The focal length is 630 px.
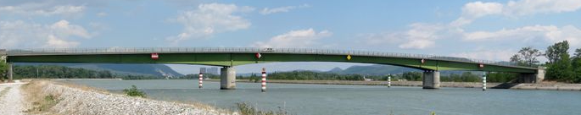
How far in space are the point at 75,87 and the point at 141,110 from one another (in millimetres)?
34338

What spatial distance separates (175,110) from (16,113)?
15.0 metres

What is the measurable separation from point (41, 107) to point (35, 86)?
1533 inches

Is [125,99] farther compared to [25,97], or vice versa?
[25,97]

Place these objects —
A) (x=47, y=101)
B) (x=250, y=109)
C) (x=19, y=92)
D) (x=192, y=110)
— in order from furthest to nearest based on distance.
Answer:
(x=19, y=92), (x=47, y=101), (x=250, y=109), (x=192, y=110)

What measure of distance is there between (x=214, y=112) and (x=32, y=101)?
28999mm

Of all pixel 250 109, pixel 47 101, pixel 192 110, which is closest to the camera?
pixel 192 110

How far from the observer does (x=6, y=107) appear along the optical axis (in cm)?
3881

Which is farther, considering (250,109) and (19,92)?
(19,92)

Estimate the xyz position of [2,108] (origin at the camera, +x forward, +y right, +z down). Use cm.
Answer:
(3793, -1746, 311)

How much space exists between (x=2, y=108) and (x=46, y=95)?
45.3 feet

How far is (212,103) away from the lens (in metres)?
53.9

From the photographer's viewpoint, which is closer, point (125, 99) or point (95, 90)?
point (125, 99)

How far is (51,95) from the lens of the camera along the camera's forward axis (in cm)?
4874

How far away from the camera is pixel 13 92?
6304 centimetres

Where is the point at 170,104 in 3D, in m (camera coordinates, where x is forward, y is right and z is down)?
(26.98, -5.15, 2.03)

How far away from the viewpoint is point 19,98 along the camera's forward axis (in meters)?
50.7

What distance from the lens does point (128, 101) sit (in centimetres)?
3026

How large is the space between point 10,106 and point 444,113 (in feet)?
99.8

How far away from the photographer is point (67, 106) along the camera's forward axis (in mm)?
36312

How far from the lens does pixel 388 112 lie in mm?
46402

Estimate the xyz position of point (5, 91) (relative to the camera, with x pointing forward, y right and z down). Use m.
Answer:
(64.78, -29.54, 3.56)

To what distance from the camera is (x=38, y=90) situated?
6260 centimetres
